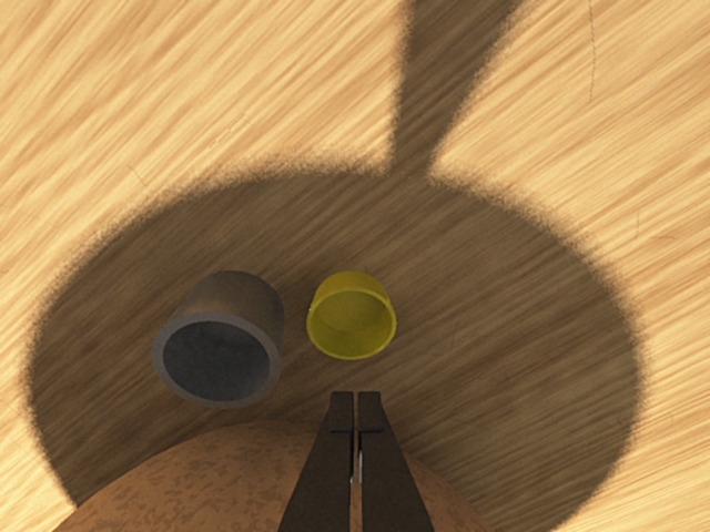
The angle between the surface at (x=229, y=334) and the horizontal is 0°.
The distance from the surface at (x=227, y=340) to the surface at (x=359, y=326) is 0.056 m.
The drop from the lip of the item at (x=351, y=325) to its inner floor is 0.014 m.
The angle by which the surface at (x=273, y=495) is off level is 73°.
